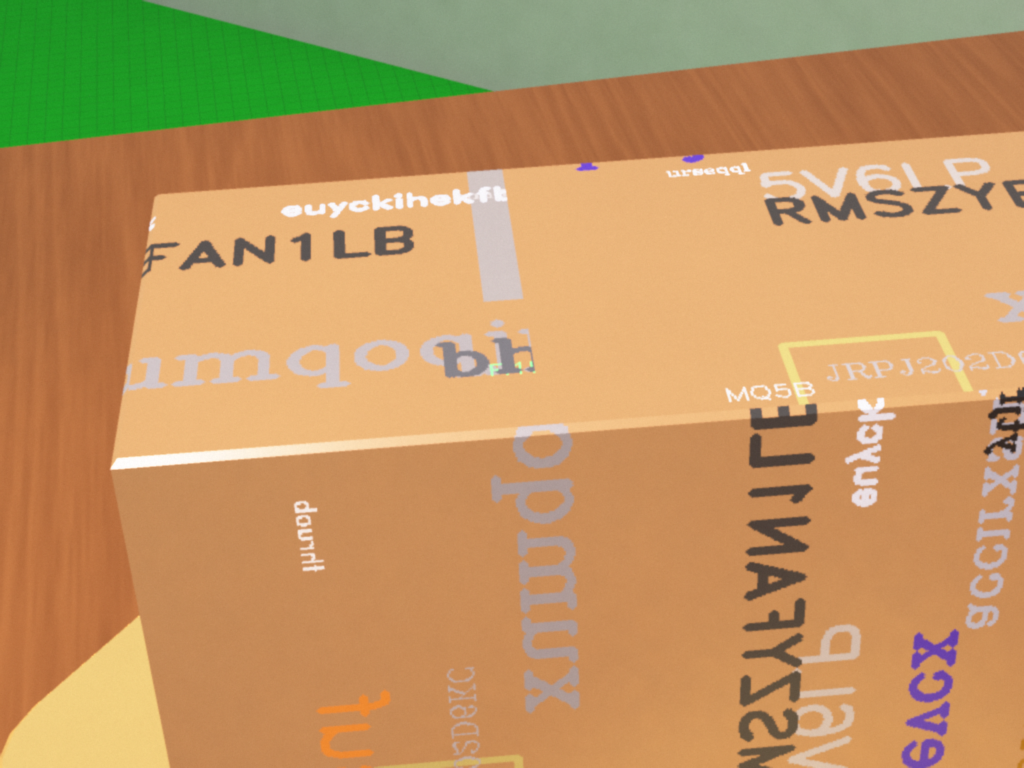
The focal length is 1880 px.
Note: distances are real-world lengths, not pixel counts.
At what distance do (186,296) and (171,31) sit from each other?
2.66 meters

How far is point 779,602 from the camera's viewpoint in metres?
0.23

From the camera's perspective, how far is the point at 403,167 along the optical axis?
57.6 cm

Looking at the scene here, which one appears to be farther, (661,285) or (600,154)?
(600,154)

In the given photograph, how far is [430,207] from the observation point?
252 millimetres

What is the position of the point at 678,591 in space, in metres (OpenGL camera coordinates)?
(0.020, -0.025, -0.223)

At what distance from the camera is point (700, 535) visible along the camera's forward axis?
219mm

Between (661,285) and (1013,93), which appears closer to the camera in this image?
(661,285)

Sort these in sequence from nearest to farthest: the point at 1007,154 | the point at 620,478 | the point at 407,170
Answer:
1. the point at 620,478
2. the point at 1007,154
3. the point at 407,170

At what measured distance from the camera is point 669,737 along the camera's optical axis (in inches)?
9.32

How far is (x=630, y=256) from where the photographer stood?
23.9cm

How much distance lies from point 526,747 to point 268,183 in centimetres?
35.9

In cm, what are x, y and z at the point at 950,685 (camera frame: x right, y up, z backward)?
(5.5, -3.8, -23.6)

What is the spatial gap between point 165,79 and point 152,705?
2456mm

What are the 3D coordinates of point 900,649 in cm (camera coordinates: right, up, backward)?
(4.8, -3.3, -23.2)

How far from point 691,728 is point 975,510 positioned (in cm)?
4.6

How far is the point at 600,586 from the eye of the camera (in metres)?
0.22

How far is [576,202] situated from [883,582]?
0.07 metres

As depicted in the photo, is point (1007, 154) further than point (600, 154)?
No

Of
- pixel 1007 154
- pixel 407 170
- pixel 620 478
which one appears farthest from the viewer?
pixel 407 170

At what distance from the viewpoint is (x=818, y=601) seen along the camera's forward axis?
226 mm

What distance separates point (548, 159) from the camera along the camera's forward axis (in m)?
0.58

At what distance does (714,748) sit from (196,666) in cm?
6.6
